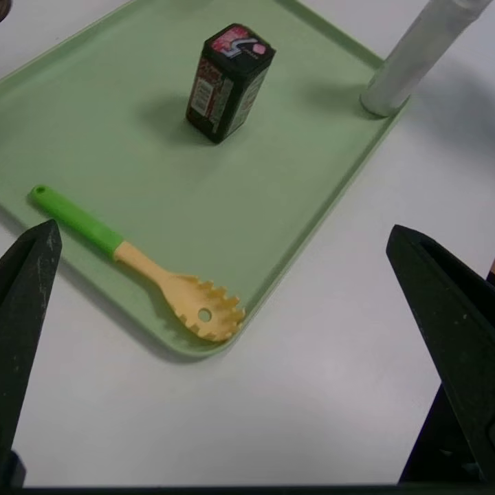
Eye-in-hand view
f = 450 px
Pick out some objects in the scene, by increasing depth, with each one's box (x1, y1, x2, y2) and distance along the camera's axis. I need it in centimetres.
1. black box: [186, 23, 276, 143], 31.4 cm
2. white bottle: [360, 0, 492, 117], 34.4 cm

